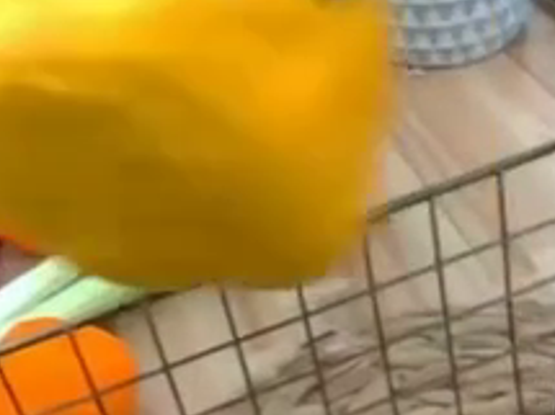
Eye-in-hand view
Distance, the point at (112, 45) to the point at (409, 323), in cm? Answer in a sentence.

From the point at (112, 45) to the point at (409, 323) it is 35.0 cm.

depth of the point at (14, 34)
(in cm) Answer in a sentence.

From the lens, the point at (14, 34) is about 11.6 cm away.

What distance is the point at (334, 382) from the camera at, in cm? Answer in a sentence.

Relative to the camera, the point at (334, 382) sits at a depth of 41.2 cm.

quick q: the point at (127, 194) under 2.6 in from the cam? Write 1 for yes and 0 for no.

0

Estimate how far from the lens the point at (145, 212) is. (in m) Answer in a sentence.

Seen from the camera, the point at (145, 212) lies at a depth of 0.134 m.

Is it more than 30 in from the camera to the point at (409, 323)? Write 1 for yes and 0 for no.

0

